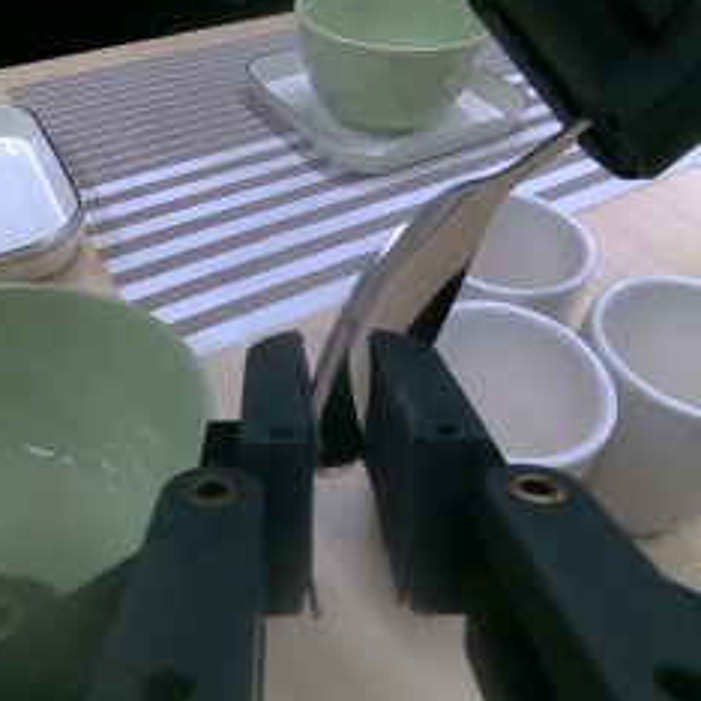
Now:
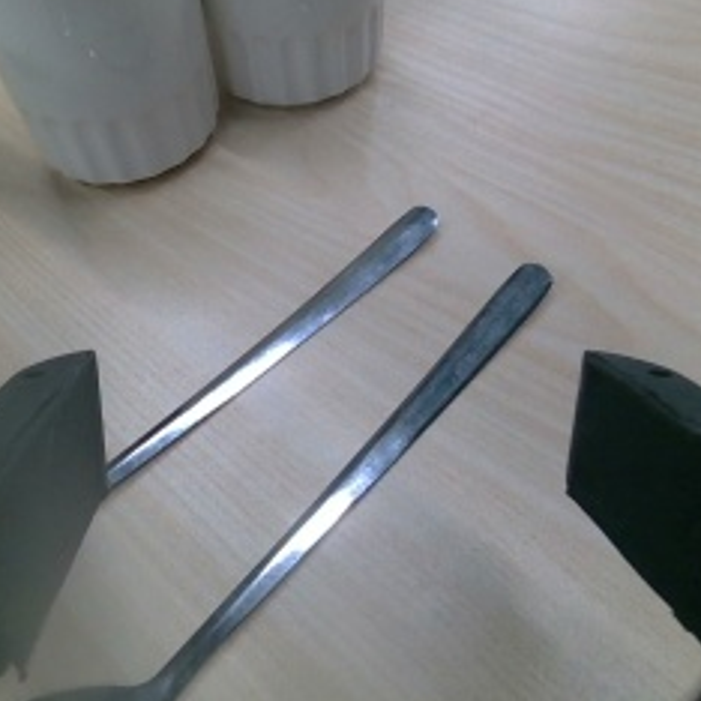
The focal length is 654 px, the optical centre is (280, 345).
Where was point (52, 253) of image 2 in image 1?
[375, 626]
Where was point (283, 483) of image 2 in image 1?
out of view
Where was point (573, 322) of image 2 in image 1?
out of view
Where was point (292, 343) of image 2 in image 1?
out of view
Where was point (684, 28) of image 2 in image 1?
out of view
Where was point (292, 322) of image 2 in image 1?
out of view
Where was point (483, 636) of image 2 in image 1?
out of view
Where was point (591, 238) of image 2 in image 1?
out of view
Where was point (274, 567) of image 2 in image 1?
out of view
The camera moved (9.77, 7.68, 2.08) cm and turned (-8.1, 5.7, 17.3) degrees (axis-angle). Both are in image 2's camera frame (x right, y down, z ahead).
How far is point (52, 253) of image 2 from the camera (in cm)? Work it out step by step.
Match in image 1: (375, 626)
Lens distortion: small
Corrected for the turn = (375, 626) rotated by (8.1, -5.7, -17.3) degrees = (368, 492)
Disparity in x = 368 − 52 = 316 px
Pixels from centre = 368 − 280 = 88 px
Depth = (focal length × move right − pixels from centre × move ahead) ÷ disparity = (654 × 9.77 − 88 × 2.08) ÷ 316 = (6389.58 − 183.04) ÷ 316 = 6206.54 ÷ 316 = 19.6 cm
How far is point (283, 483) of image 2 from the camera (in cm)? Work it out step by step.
Match in image 1: out of view, so can't triangulate
Estimated depth ≈ 14.5 cm
